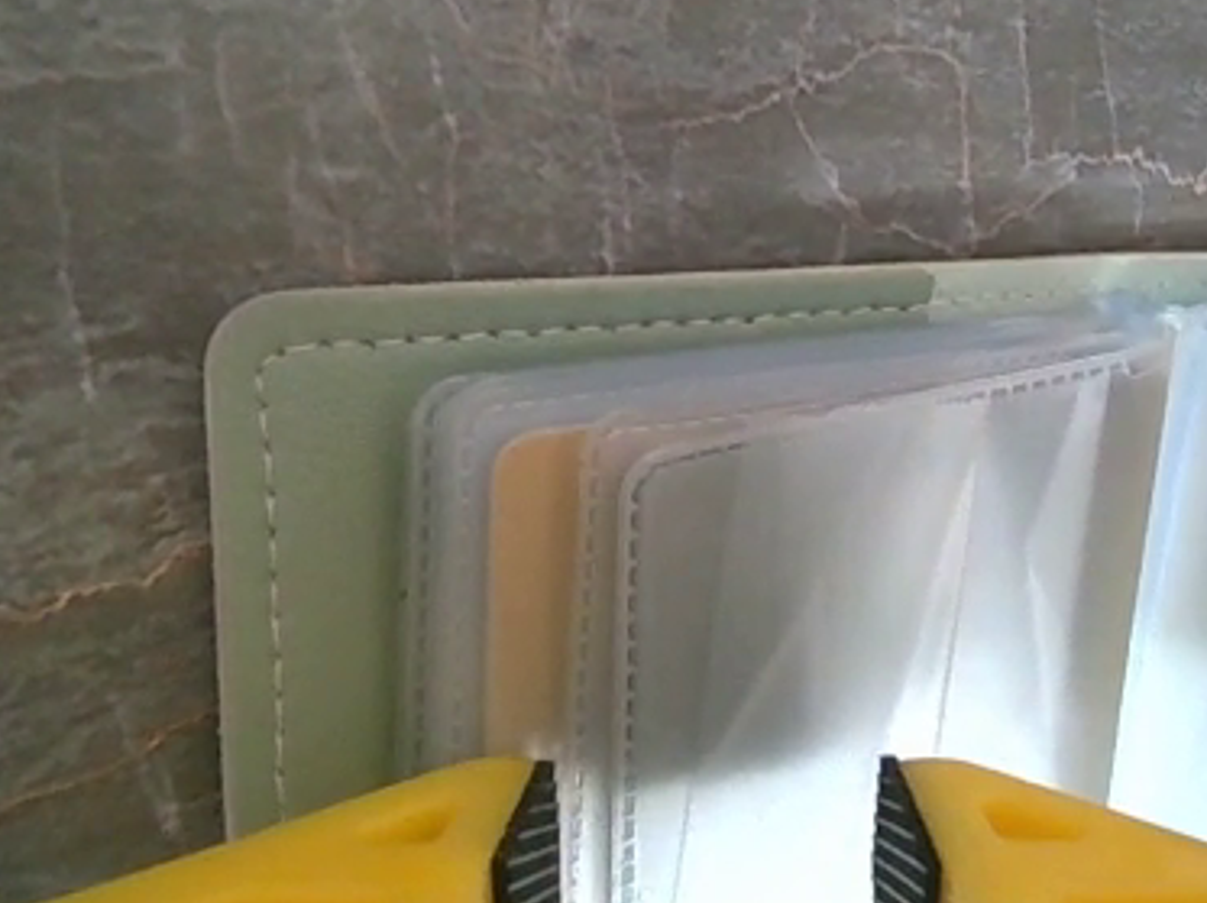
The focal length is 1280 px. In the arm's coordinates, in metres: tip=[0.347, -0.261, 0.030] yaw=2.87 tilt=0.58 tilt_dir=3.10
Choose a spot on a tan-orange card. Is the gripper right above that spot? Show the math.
Tan-orange card: pixel (529, 584)
Spot straight below the gripper: (645, 744)
Error right in the picture ≈ -0.008 m
Error up in the picture ≈ 0.017 m
Picture right, in the arm's axes = (cos(yaw), sin(yaw)) = (cos(2.87), sin(2.87)) = (-0.963, 0.268)
Picture up, in the arm's axes = (-sin(yaw), cos(yaw)) = (-0.268, -0.963)
Move = error right × picture right + error up × picture up = -0.008 × (-0.963, 0.268) + 0.017 × (-0.268, -0.963) = (0.003, -0.019) m
New position = tip + move = (0.347, -0.261) + (0.003, -0.019) = (0.350, -0.280) m
Distance to move = √(0.003² + (-0.019)²) = 0.019 m
Lined up (within 0.02 m)? 0.019 < 0.02, so yes
